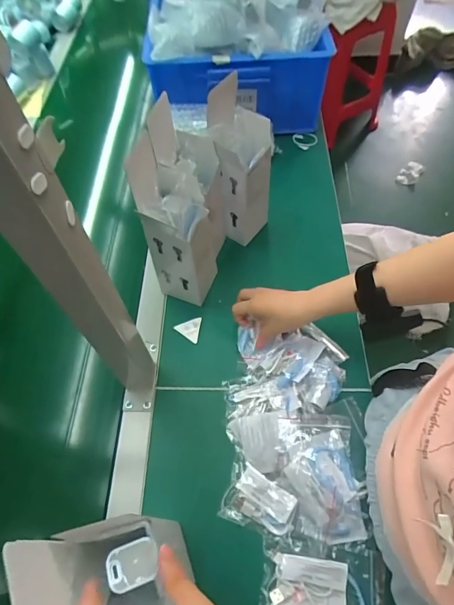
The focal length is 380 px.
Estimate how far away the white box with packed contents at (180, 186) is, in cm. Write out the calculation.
Edge pixels: (153, 105), (208, 293)
True size ≈ 27.8 cm
Size in pixels = √((208 - 153)² + (293 - 105)²) = 196 px
Depth = focal length × true size / size in pixels = 380 × 27.8 / 196 = 53.9 cm
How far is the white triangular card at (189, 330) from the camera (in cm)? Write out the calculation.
Edge pixels: (173, 327), (200, 327)
True size ≈ 4.2 cm
Size in pixels = 200 - 173 = 27 px
Depth = focal length × true size / size in pixels = 380 × 4.2 / 27 = 59.1 cm
